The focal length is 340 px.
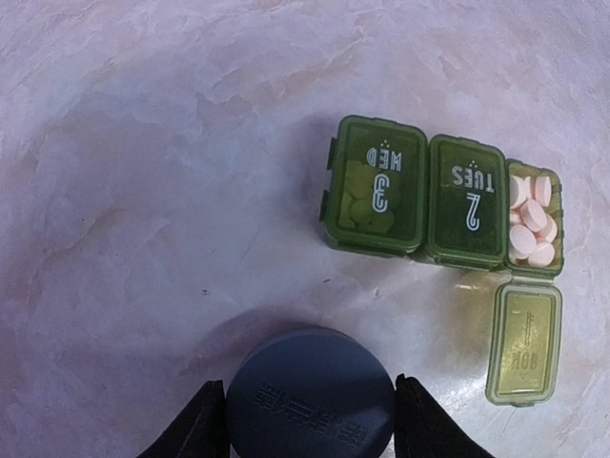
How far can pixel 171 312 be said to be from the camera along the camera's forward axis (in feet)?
0.355

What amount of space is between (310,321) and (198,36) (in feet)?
0.429

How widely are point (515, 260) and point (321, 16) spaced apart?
0.133 m

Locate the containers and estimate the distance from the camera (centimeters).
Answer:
[424,196], 9.5 centimeters

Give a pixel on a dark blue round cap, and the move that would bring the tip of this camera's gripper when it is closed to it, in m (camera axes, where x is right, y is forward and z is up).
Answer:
(312,386), offset (0.000, -0.006, 0.006)

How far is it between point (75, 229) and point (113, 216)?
0.062ft

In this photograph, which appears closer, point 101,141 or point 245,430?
point 245,430

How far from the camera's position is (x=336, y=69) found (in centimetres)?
13.1

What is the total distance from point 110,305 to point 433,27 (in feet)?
0.625

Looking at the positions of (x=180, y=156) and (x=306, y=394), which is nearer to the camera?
(x=306, y=394)

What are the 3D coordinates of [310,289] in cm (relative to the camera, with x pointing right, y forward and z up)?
(0.1, 11.2, -2.0)

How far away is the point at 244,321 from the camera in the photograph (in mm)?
109

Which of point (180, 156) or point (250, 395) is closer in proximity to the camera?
point (250, 395)

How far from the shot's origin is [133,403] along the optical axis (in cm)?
10.1

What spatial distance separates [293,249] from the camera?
11.5 centimetres

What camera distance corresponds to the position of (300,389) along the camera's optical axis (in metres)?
0.088

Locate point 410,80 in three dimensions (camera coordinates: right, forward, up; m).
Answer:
(0.045, 0.132, 0.064)

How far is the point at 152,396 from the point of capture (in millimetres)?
102

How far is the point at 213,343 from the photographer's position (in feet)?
0.351
